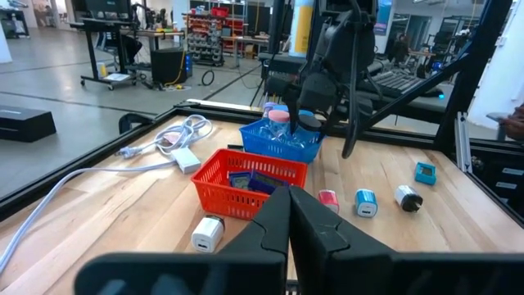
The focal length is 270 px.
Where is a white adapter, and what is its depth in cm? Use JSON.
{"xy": [208, 233], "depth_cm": 31.1}
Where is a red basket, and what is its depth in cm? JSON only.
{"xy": [228, 201], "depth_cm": 36.3}
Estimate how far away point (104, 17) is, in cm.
350.2
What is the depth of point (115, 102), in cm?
357.5
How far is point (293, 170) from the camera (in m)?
0.436
